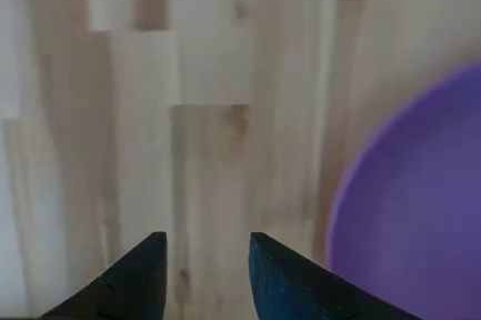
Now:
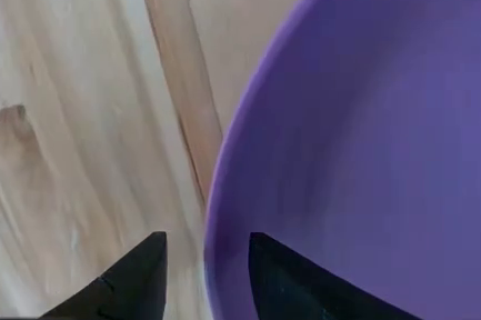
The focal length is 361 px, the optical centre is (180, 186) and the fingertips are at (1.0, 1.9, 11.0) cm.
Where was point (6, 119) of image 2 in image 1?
[234, 110]
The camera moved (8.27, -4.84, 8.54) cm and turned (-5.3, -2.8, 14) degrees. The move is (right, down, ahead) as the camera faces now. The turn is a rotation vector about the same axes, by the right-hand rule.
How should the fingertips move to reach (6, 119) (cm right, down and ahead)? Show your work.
In image 1: (234, 110)
Lens distortion: small
Corrected for the turn = (234, 110) rotated by (5.3, 2.8, -14) degrees = (229, 60)
Disparity in x = 229 − 6 = 223 px
Pixels from centre = 229 − 180 = 49 px
Depth = (focal length × move right − pixels from centre × move ahead) / disparity = (361 × 8.27 − 49 × 8.54) / 223 = (2985.47 − 418.46) / 223 = 2567.01 / 223 = 11.5 cm
Right of the camera = (x − centre x) × depth / focal length = (6 − 180) × 11.5 / 361 = -5.5 cm
Down from the camera = (y − centre y) × depth / focal length = (119 − 186) × 11.5 / 361 = -2.1 cm
Offset = (right, down, depth) − fingertips = (-5.5, -2.1, 11.5) − (1.0, 1.9, 11.0) = (-6.5, -4.0, 0.5) cm
Would the fingertips close on that exact spot? no
